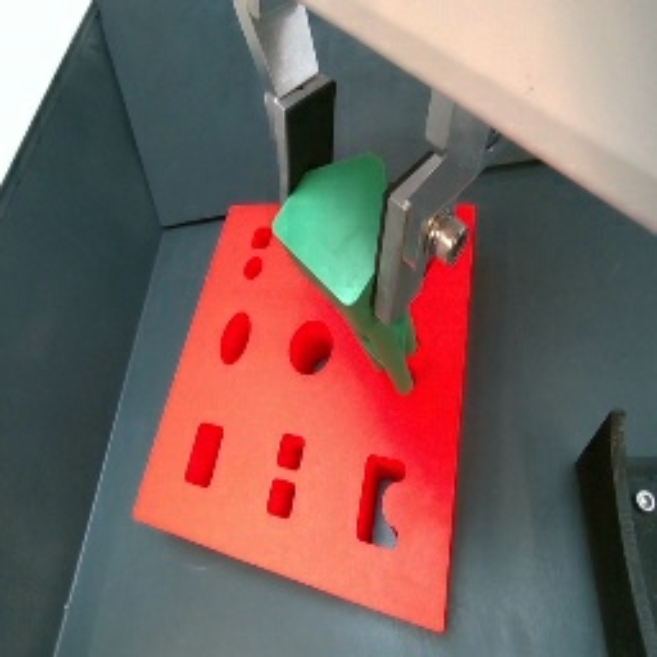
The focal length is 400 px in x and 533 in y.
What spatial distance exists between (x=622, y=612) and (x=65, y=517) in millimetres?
418

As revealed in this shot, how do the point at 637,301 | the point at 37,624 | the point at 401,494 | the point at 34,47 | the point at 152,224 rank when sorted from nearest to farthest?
the point at 401,494 → the point at 637,301 → the point at 37,624 → the point at 34,47 → the point at 152,224

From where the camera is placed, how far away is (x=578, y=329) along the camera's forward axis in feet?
1.007

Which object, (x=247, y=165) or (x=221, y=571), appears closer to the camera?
(x=221, y=571)

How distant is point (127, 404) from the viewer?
41.2 cm

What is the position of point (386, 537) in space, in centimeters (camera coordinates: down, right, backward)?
(11.2, 4.7, -28.9)

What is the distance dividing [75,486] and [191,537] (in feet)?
0.523

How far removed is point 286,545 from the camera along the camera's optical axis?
26.3 centimetres

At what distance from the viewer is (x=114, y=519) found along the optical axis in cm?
36.6

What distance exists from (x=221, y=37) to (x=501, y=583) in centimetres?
44.2

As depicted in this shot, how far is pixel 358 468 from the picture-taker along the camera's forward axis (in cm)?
26.8

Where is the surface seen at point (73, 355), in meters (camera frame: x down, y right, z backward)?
(0.018, -0.239, -0.384)

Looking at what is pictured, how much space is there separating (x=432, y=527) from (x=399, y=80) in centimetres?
30.0

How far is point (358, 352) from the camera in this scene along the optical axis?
29.8 cm

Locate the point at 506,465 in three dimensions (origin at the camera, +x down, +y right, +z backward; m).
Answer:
(0.073, 0.134, -0.288)

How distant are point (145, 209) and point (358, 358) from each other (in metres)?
0.321

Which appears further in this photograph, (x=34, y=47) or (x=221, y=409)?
(x=34, y=47)

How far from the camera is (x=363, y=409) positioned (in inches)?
11.10

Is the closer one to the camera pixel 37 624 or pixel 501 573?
pixel 501 573

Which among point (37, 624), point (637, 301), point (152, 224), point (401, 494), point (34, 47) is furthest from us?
point (152, 224)

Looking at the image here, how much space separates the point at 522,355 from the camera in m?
0.313

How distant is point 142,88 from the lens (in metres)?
0.449
